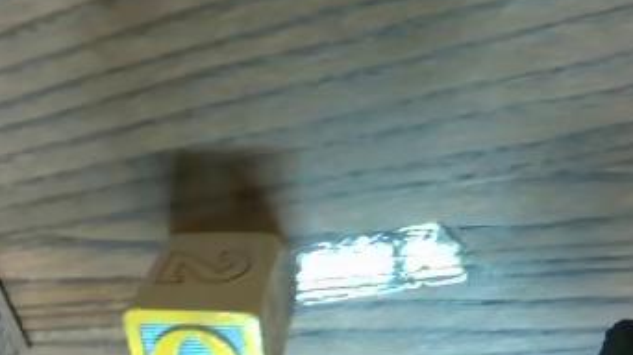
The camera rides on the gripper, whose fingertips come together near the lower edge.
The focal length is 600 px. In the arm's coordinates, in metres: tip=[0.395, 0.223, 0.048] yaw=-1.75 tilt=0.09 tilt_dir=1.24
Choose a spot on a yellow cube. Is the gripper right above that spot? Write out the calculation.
Yellow cube: at (210, 313)
Where the gripper would land: (333, 186)
Gap right in the image ≈ -0.023 m
Gap up in the image ≈ -0.016 m
Image right, in the arm's axes = (cos(yaw), sin(yaw)) = (cos(-1.75), sin(-1.75)) = (-0.178, -0.984)
Image up, in the arm's axes = (-sin(yaw), cos(yaw)) = (0.984, -0.178)
Move = gap right × image right + gap up × image up = -0.023 × (-0.178, -0.984) + (-0.016) × (0.984, -0.178) = (-0.012, 0.025) m
New position = tip + move = (0.395, 0.223) + (-0.012, 0.025) = (0.383, 0.248) m
Distance to move = √((-0.012)² + 0.025²) = 0.028 m
Lined up (within 0.02 m)? 0.028 ≥ 0.02, so no
